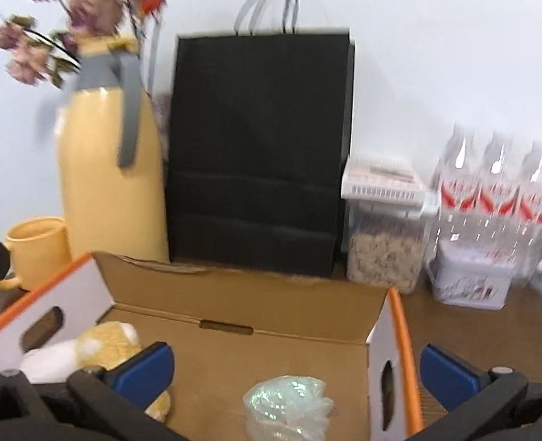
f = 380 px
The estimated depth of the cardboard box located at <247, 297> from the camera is 14.7 inches.
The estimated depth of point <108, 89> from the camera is 15.6 inches.
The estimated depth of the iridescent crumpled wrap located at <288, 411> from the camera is 8.5 inches.
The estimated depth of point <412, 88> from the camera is 20.3 inches.
